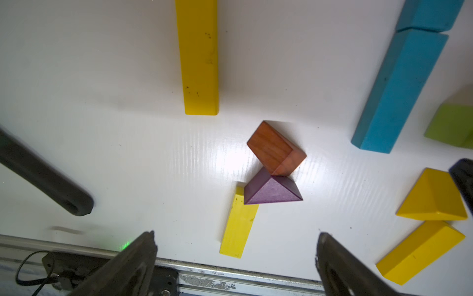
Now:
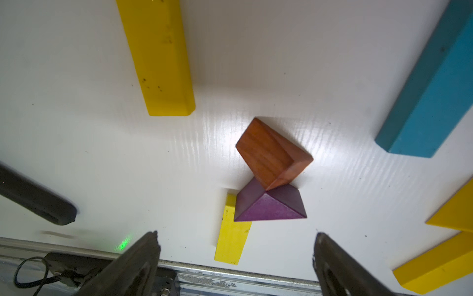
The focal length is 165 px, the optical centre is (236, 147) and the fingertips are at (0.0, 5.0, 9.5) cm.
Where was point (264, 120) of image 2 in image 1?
[270, 123]
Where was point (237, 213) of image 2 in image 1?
[247, 197]
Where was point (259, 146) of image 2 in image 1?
[266, 141]
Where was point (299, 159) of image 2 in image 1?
[297, 151]
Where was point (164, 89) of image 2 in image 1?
[201, 95]
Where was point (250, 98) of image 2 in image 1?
[261, 105]
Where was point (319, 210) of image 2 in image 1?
[313, 202]
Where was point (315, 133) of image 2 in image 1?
[307, 135]
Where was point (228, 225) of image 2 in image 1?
[236, 214]
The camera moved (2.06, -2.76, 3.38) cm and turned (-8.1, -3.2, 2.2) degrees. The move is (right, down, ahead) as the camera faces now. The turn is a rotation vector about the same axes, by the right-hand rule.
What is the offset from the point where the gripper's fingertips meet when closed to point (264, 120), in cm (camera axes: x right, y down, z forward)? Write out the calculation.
In image 1: (270, 123)
Lens distortion: small
Corrected for the turn = (270, 123) rotated by (8.1, 3.2, -2.2) degrees = (280, 96)
Disparity in y = 96 - 120 = -24 px
Pixels from centre = 96 - 147 = -51 px
Depth = (focal length * move down - pixels from centre * move ahead) / disparity = (165 * (-2.76) - (-51) * 3.38) / (-24) = (-455.4 - (-172.38)) / (-24) = -283.02 / (-24) = 11.8 cm
Right of the camera ≈ 2.1 cm
Down from the camera ≈ -1.8 cm
From the fingertips = (right, down, depth) - fingertips = (2.1, -1.8, 11.8) - (0.0, 5.0, 9.5) = (2.1, -6.8, 2.3) cm
Between the fingers? no
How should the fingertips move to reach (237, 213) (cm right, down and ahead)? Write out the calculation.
In image 1: (247, 197)
Lens distortion: small
Corrected for the turn = (247, 197) rotated by (8.1, 3.2, -2.2) degrees = (257, 172)
Disparity in y = 172 - 213 = -41 px
Pixels from centre = 172 - 147 = 25 px
Depth = (focal length * move down - pixels from centre * move ahead) / disparity = (165 * (-2.76) - 25 * 3.38) / (-41) = (-455.4 - 84.5) / (-41) = -539.9 / (-41) = 13.2 cm
Right of the camera ≈ 0.1 cm
Down from the camera ≈ 4.9 cm
From the fingertips = (right, down, depth) - fingertips = (0.1, 4.9, 13.2) - (0.0, 5.0, 9.5) = (0.1, -0.1, 3.7) cm
Between the fingers? no
